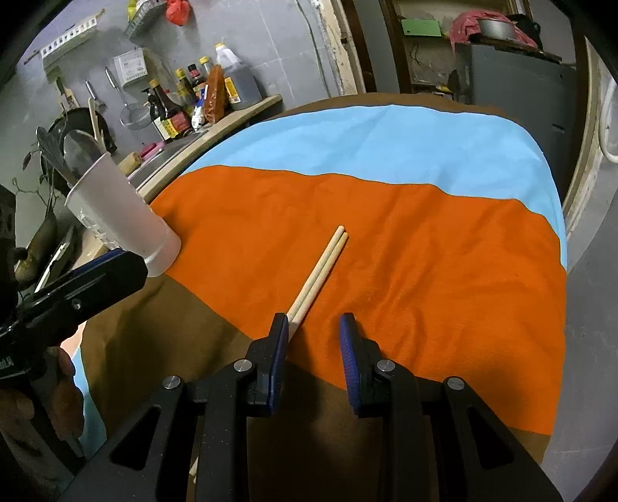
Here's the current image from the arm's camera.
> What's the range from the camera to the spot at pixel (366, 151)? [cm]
21.5 cm
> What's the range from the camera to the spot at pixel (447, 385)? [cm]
6.4 cm
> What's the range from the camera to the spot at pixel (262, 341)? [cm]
9.3 cm
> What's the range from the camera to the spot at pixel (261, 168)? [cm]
25.3 cm
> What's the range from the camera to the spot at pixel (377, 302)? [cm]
12.9 cm
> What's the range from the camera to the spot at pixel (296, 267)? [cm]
15.8 cm
